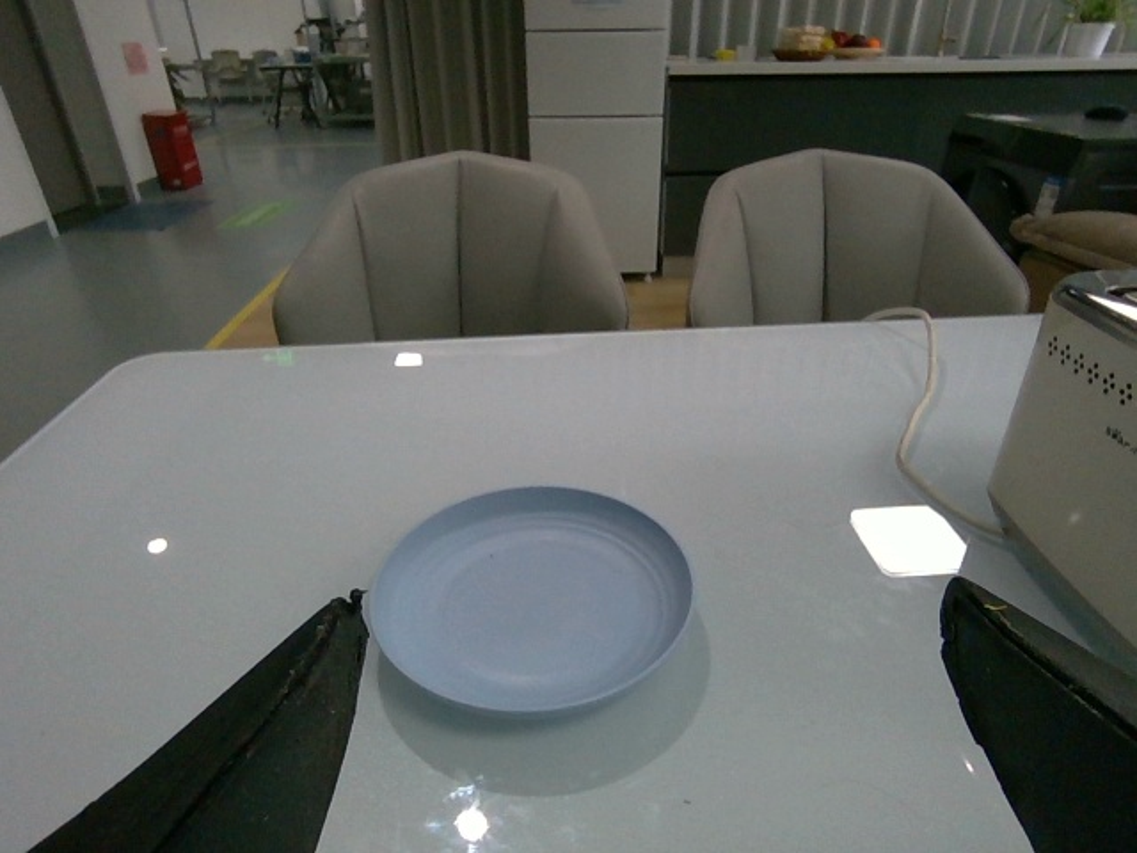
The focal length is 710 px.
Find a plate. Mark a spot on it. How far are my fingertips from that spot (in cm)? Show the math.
Where the fingertips would meet: at (631, 586), depth ~ 10.2 cm
Plate: at (530, 599), depth ~ 45.6 cm
Forward = object depth - fingertip depth = 45.6 - 10.2 = 35.4 cm
Right of the fingertips ~ -3.4 cm
Down from the fingertips ~ 8.3 cm
Straight-line distance = sqrt(forward**2 + right**2 + down**2) = sqrt(35.4**2 + (-3.4)**2 + 8.3**2) = 36.5 cm
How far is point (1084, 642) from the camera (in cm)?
41.6
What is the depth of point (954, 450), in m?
0.61
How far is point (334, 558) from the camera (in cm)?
49.9
